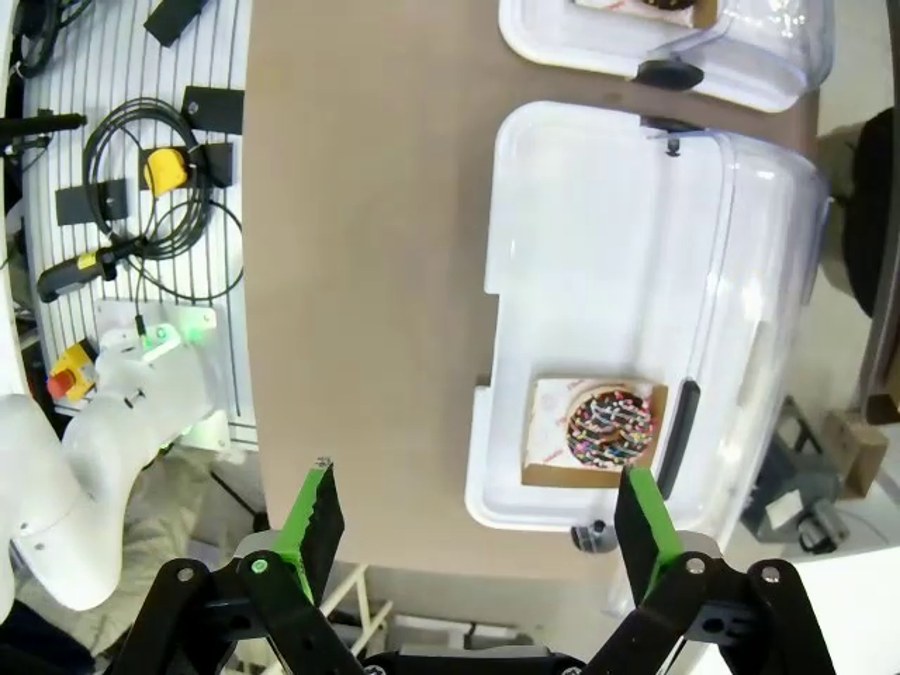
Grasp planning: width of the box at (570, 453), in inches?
5.5 inches
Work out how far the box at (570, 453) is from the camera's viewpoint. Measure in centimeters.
54.5 centimeters
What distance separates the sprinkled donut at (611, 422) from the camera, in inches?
19.4 inches
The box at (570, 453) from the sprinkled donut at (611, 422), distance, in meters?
0.072 meters
